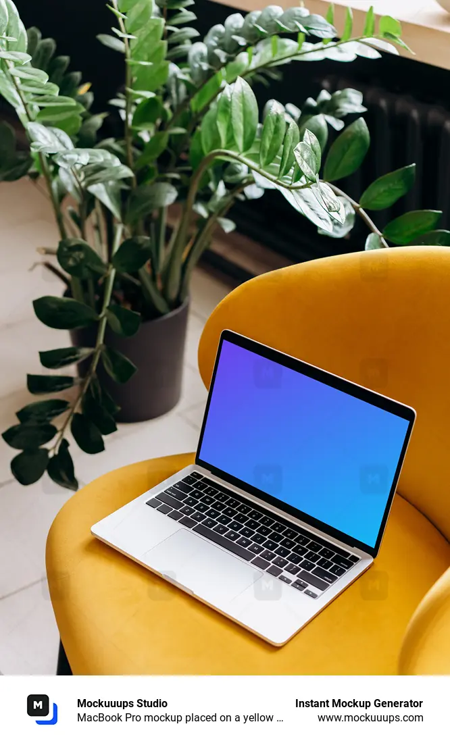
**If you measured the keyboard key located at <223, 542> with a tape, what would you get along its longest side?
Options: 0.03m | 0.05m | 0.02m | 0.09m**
0.09m

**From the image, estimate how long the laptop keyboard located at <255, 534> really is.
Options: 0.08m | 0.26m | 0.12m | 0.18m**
0.26m

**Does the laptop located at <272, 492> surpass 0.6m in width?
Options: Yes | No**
No

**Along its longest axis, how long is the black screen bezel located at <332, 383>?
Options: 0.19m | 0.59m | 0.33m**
0.33m

